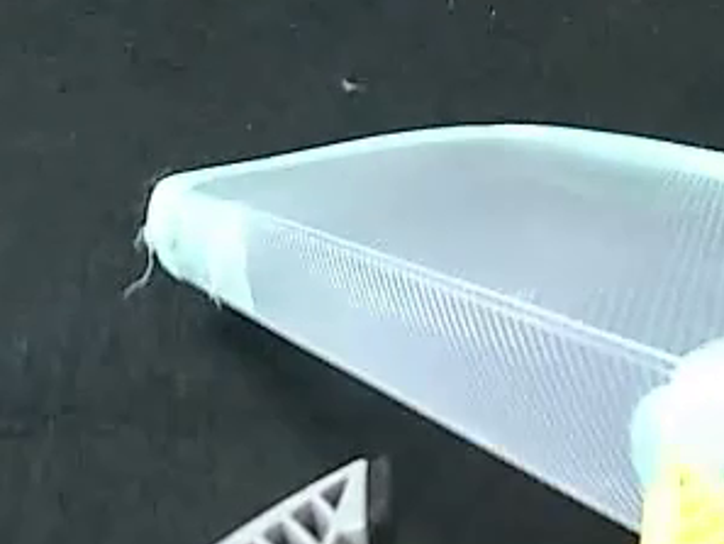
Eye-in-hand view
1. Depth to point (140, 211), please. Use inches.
12.9
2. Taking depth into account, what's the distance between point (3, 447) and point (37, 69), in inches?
4.8
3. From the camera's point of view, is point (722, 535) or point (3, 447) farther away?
point (3, 447)
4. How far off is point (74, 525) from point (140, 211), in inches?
3.6
